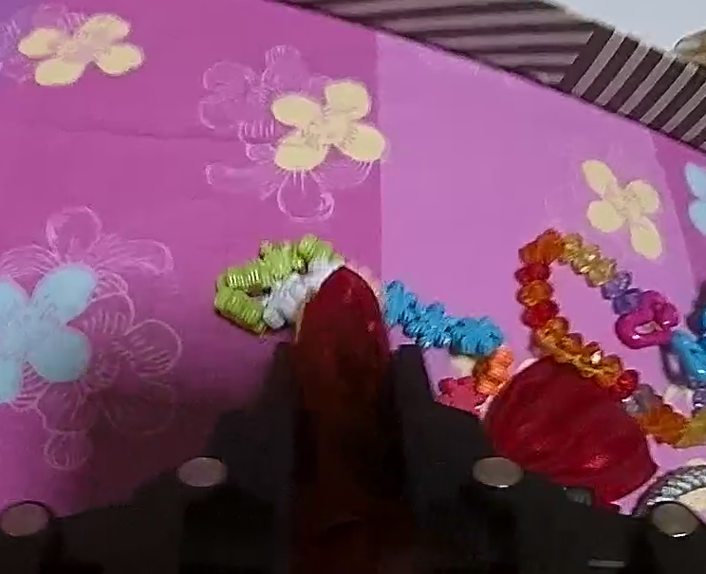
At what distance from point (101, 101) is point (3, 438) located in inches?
4.14

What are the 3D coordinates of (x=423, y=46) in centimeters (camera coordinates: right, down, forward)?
(2.7, -8.9, 20.3)

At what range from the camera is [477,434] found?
9.3cm

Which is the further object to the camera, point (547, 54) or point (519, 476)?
point (547, 54)

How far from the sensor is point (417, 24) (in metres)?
0.194

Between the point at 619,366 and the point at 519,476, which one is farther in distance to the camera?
the point at 619,366

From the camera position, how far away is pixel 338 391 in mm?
113

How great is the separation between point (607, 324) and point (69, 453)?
0.152m

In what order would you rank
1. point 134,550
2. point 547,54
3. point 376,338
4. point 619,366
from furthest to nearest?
1. point 547,54
2. point 619,366
3. point 376,338
4. point 134,550

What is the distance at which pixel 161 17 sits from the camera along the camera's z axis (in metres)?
0.184

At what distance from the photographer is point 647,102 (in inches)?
7.85

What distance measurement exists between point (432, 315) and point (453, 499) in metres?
0.078

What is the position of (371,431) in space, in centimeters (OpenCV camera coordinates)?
(0.4, 2.8, 11.1)

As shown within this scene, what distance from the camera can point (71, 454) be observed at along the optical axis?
0.395ft

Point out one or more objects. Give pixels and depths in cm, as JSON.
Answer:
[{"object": "tabletop", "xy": [65, 135], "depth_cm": 15.6}]

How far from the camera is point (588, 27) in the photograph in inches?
6.93

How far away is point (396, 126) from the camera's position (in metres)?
0.182

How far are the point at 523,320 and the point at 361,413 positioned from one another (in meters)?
0.070
